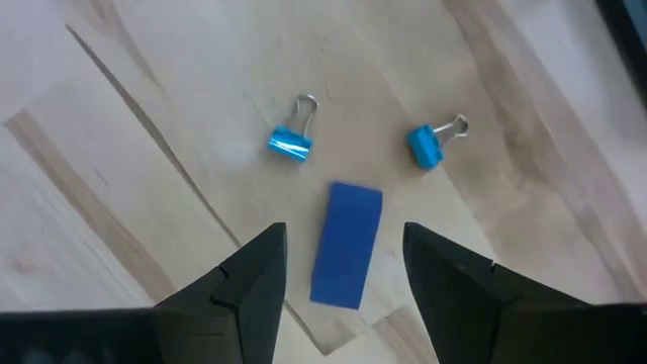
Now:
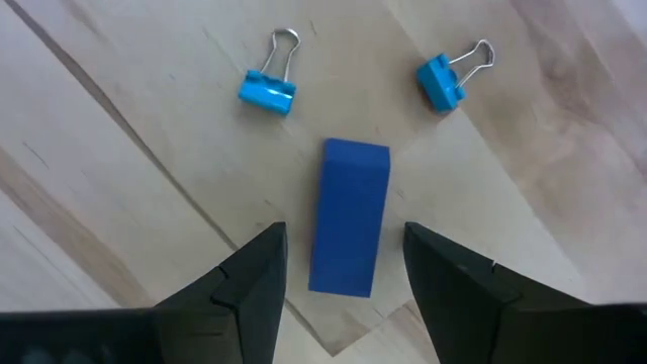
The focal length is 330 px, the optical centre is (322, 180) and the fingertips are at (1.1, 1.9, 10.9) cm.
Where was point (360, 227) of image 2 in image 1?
[354, 254]
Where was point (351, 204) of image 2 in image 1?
[349, 237]
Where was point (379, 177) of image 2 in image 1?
[373, 214]
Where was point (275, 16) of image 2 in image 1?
[300, 85]
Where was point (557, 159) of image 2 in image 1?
[514, 209]
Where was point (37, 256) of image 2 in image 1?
[93, 258]
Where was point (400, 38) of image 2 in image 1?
[396, 109]
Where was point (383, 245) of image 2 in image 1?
[372, 268]
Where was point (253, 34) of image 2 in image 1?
[281, 98]
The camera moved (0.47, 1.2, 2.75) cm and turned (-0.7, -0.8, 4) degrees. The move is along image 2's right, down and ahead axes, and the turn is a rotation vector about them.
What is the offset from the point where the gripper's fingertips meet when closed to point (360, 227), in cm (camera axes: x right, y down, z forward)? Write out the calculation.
Same point in image 1: (354, 254)
Lens distortion: small
Corrected for the turn = (354, 254) rotated by (0.7, 0.8, -4) degrees = (364, 247)
Shift in y = 247 - 227 = 20 px
Pixels from centre = 247 - 180 = 67 px
Depth = (focal length * move down - pixels from centre * move ahead) / shift = (330 * 1.2 - 67 * 2.75) / 20 = (396 - 184.25) / 20 = 211.75 / 20 = 10.6 cm
Right of the camera = (x - centre x) * depth / focal length = (360 - 322) * 10.6 / 330 = 1.2 cm
Down from the camera = (y - centre y) * depth / focal length = (227 - 180) * 10.6 / 330 = 1.5 cm
From the fingertips = (right, down, depth) - fingertips = (1.2, 1.5, 10.6) - (1.1, 1.9, 10.9) = (0.1, -0.4, -0.3) cm
Between the fingers? yes
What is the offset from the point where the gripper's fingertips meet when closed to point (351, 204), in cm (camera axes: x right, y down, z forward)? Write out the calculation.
Same point in image 1: (349, 237)
Lens distortion: small
Corrected for the turn = (349, 237) rotated by (0.7, 0.8, -4) degrees = (357, 231)
Shift in y = 231 - 204 = 27 px
Pixels from centre = 231 - 180 = 51 px
Depth = (focal length * move down - pixels from centre * move ahead) / shift = (330 * 1.2 - 51 * 2.75) / 27 = (396 - 140.25) / 27 = 255.75 / 27 = 9.5 cm
Right of the camera = (x - centre x) * depth / focal length = (351 - 322) * 9.5 / 330 = 0.8 cm
Down from the camera = (y - centre y) * depth / focal length = (204 - 180) * 9.5 / 330 = 0.7 cm
From the fingertips = (right, down, depth) - fingertips = (0.8, 0.7, 9.5) - (1.1, 1.9, 10.9) = (-0.3, -1.2, -1.4) cm
Between the fingers? maybe
